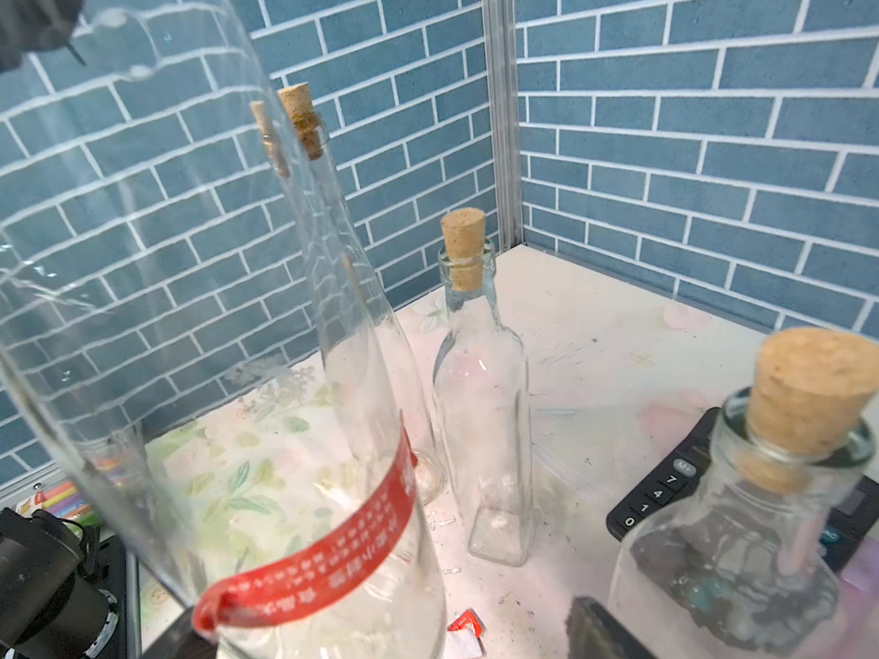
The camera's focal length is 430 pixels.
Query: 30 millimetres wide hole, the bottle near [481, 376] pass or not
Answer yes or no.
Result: No.
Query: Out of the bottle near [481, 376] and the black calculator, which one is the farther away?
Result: black calculator
